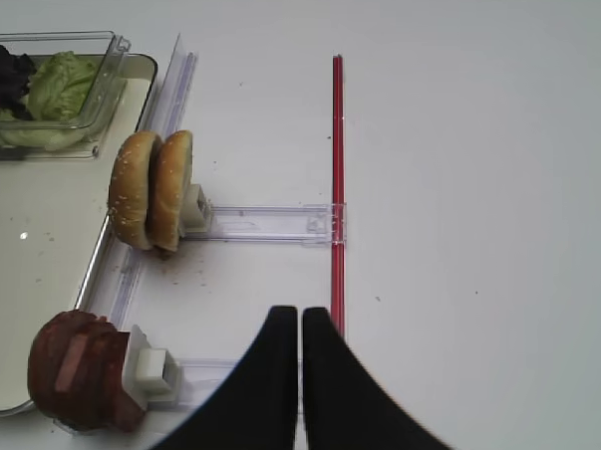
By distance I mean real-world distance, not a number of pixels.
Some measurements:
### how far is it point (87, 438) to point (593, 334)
The 3D distance between point (87, 438) and point (593, 334) comes to 338 mm.

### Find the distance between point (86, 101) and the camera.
The range from the camera to point (86, 101) is 424 mm.

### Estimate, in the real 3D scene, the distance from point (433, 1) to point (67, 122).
The distance from point (433, 1) to point (67, 122) is 423 mm.

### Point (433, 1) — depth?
The distance between the camera and point (433, 1) comes out to 566 mm.

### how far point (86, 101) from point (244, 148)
Taking depth into account, point (86, 101) and point (244, 148) are 142 mm apart.

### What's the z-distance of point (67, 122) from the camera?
From the look of it, point (67, 122) is 416 mm from the camera.

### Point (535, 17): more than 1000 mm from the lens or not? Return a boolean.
False

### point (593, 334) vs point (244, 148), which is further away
In this photo, of point (593, 334) and point (244, 148), the more distant one is point (244, 148).

